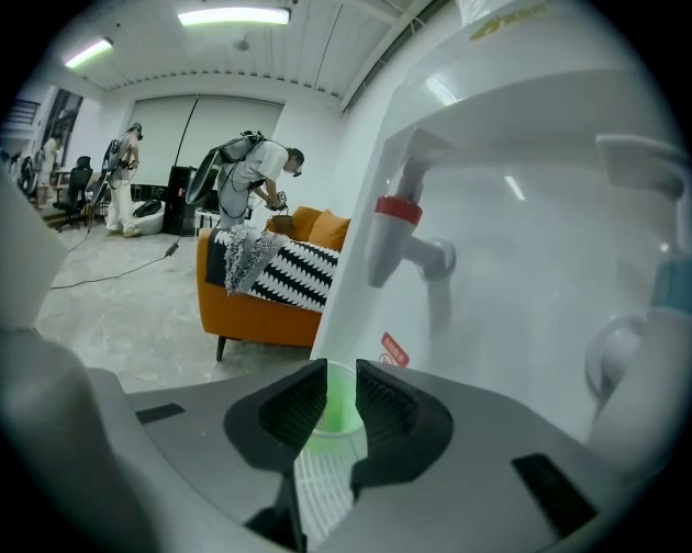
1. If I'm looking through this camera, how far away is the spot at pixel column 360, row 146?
122.4 cm
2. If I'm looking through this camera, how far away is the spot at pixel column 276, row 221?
173.6 cm
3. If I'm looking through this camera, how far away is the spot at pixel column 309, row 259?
50.4 cm
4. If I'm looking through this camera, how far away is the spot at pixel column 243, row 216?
119.9 cm
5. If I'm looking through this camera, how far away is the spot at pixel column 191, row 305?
80.6 cm
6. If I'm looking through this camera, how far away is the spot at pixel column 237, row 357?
63.8 cm
